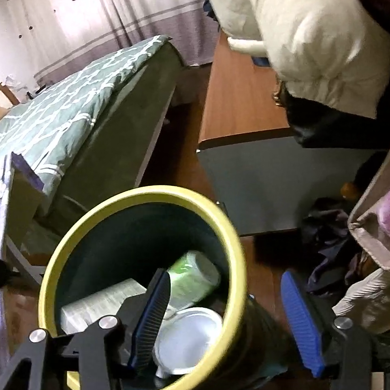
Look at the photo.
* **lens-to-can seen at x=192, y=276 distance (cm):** 28.3
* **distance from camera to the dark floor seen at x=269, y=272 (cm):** 74.4
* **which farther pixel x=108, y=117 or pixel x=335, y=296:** pixel x=108, y=117
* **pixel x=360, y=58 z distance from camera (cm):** 11.4
